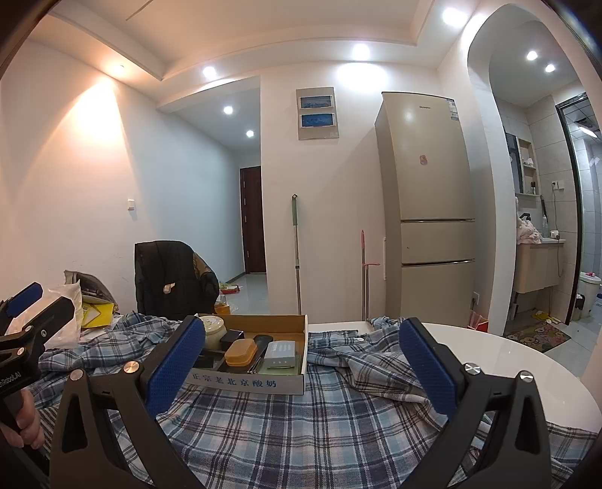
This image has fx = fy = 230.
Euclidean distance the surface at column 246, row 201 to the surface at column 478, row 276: 418.7 centimeters
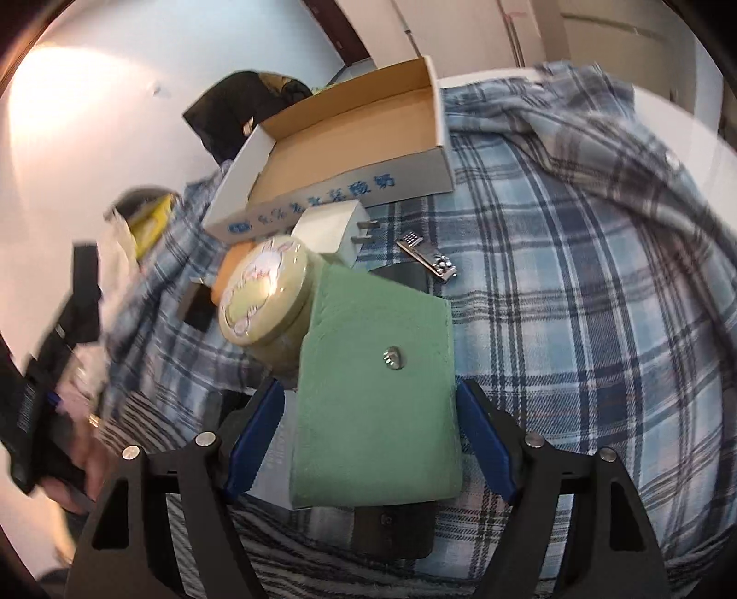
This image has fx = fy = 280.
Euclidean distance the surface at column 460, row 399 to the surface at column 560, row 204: 13.3 centimeters
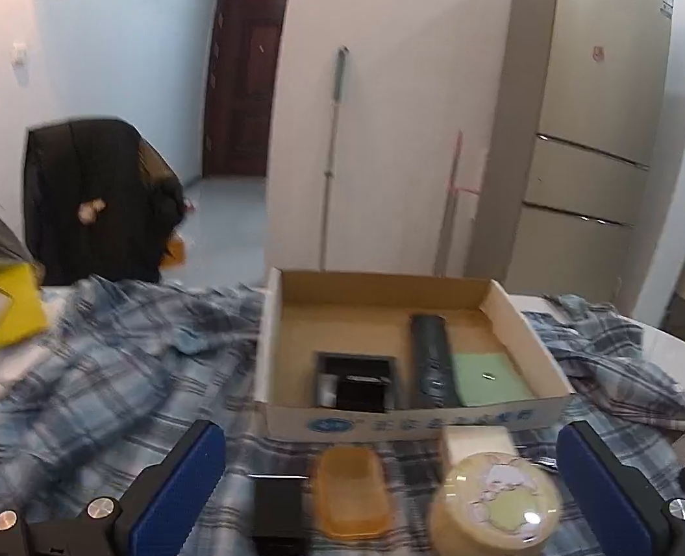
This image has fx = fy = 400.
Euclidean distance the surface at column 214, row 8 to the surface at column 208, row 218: 252.3 centimeters
